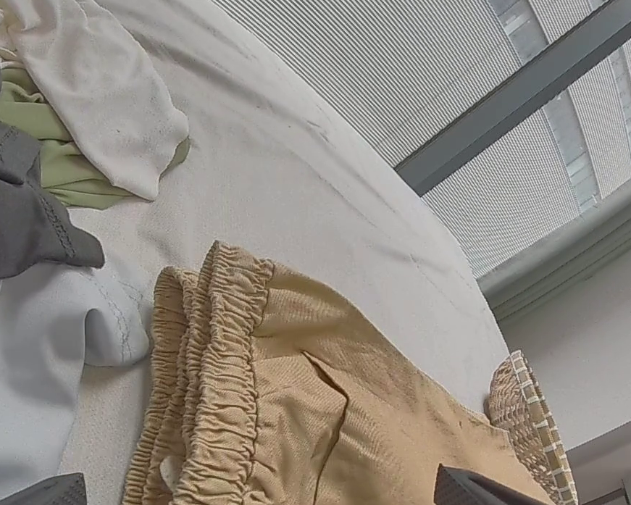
<question>Which lies at a shorter distance from the camera: the spot at pixel x=535, y=408 or the spot at pixel x=460, y=370?</question>
<answer>spot at pixel x=535, y=408</answer>
<question>Which is farther from the spot the photo was taken from, the spot at pixel x=458, y=301 or the spot at pixel x=534, y=261?</question>
<answer>spot at pixel x=534, y=261</answer>
<question>How far into the scene is the spot at pixel x=189, y=436, counting from the camera (mm)? Number only.</question>
<answer>124</answer>
<question>Measure the spot at pixel x=535, y=408 to the spot at pixel x=458, y=301, straight line. Use mm. Number only.</question>
<answer>395</answer>
<question>Let me know the depth of the spot at pixel x=453, y=209. Use mm. Number only.</question>
<answer>1581</answer>
<question>From the viewpoint of this shot, is the spot at pixel x=335, y=369 under 290 mm away? Return a boolean.</question>
<answer>true</answer>
